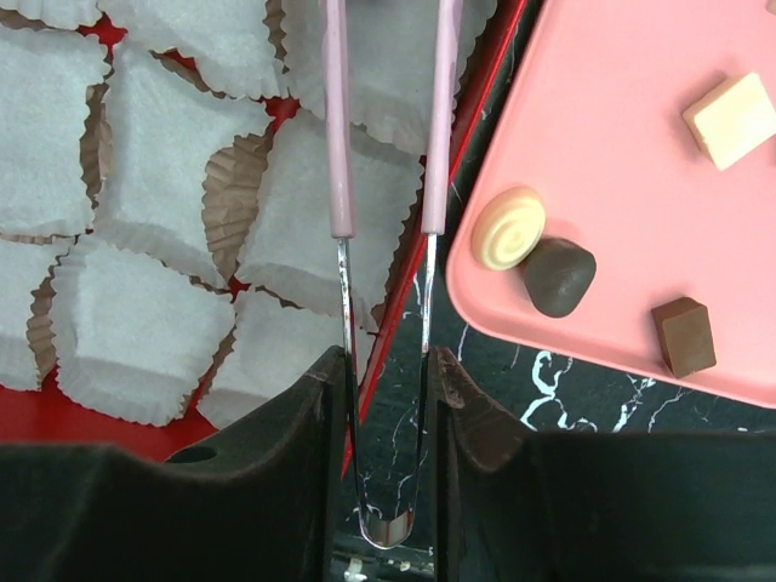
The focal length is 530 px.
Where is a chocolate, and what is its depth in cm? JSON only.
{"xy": [679, 315], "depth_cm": 24.1}
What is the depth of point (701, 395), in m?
0.28
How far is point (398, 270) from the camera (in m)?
0.21
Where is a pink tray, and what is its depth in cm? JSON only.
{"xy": [703, 233], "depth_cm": 23.9}
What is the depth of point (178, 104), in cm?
19.8
